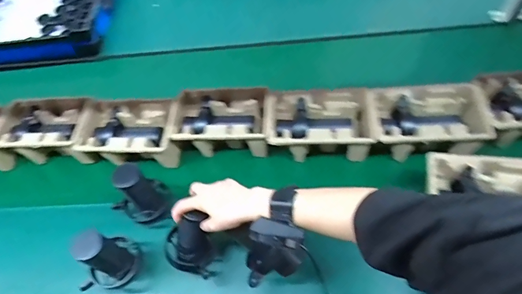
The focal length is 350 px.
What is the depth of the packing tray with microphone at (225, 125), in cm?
82.5
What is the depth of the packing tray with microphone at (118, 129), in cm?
84.5
